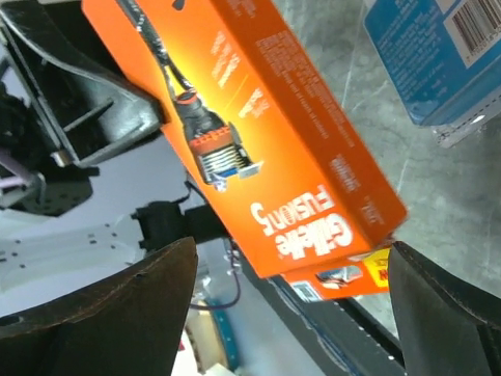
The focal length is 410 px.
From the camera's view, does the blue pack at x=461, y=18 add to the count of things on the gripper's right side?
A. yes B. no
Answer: A. yes
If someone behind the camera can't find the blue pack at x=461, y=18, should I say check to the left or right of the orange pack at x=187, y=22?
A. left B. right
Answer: B. right
